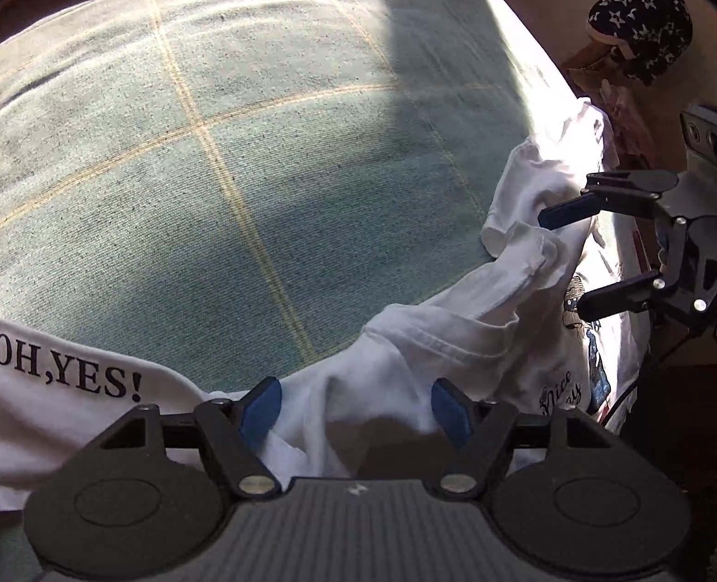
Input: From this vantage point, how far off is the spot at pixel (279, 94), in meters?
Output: Close to 0.194 m.
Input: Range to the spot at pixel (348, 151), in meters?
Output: I'd say 0.205 m.
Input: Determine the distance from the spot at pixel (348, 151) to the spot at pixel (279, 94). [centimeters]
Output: Somewhere around 6.1 cm.
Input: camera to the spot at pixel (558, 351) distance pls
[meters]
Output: 0.264 m.
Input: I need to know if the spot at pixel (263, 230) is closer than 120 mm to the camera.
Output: no
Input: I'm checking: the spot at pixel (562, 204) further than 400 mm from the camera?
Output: no
